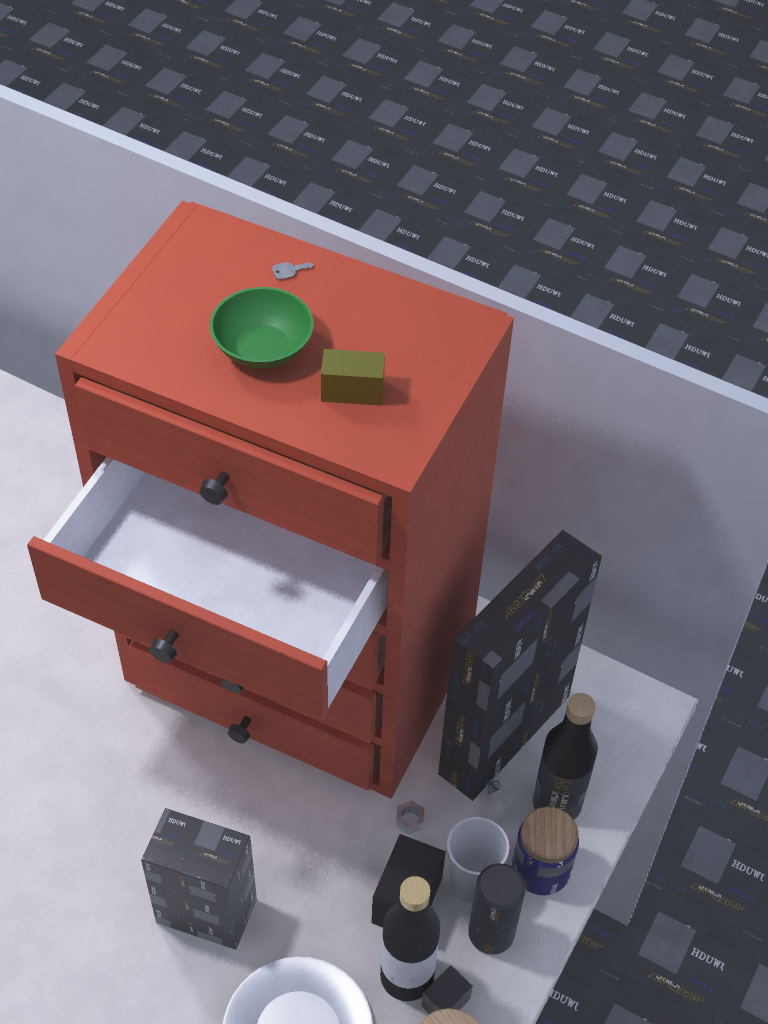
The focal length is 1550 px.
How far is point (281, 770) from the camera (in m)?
1.881
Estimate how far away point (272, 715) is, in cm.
181.1
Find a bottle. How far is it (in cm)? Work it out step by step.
Pixel: (568, 759)
Opposite edges: (544, 747), (594, 760)
Span in pixels = sqrt((594 - 544)^2 + (760 - 747)^2) = 52 px
True span: about 5.8 cm
Distance = focal length * true span / span in pixels = 1550 * 5.8 / 52 = 172.9 cm
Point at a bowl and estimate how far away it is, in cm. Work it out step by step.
Pixel: (261, 326)
Opposite edges: (210, 327), (312, 327)
Span in pixels = 312 - 210 = 102 px
True span: about 9.6 cm
Distance = focal length * true span / span in pixels = 1550 * 9.6 / 102 = 145.9 cm
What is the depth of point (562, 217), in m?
3.832
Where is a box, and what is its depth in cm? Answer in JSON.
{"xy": [516, 663], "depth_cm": 167.7}
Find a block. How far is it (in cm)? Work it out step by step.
Pixel: (352, 377)
Opposite edges: (321, 375), (383, 379)
Span in pixels = sqrt((383 - 321)^2 + (379 - 375)^2) = 62 px
True span: about 5.7 cm
Distance = focal length * true span / span in pixels = 1550 * 5.7 / 62 = 142.5 cm
